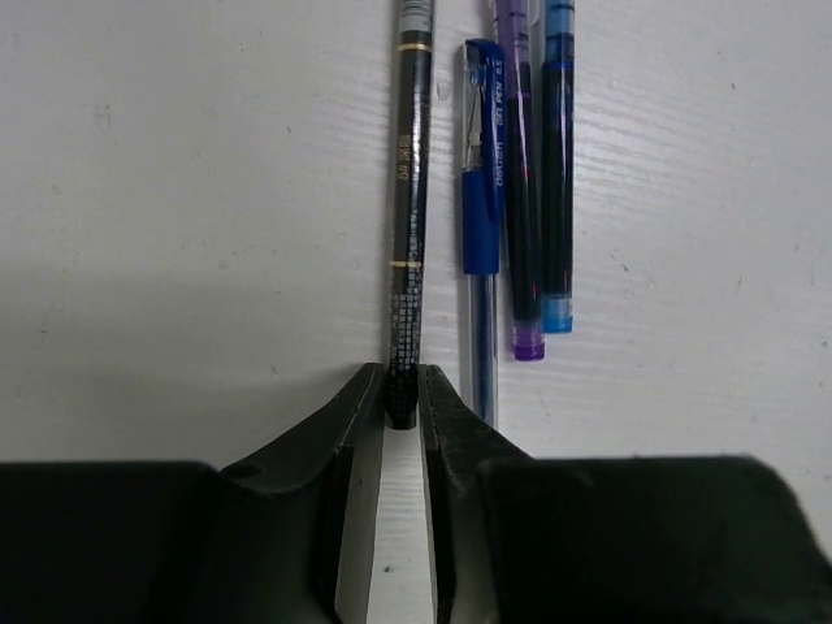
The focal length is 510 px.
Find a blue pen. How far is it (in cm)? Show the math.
Pixel: (484, 94)
Edges: (463, 232), (499, 232)
Span in pixels = 499 - 463 = 36 px
Physical span ≈ 1.0 cm
Distance from the camera = focal length × physical span / span in pixels = 510 × 1.0 / 36 = 14.2 cm
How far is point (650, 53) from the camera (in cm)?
15.3
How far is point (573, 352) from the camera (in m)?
0.163
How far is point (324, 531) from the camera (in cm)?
6.5
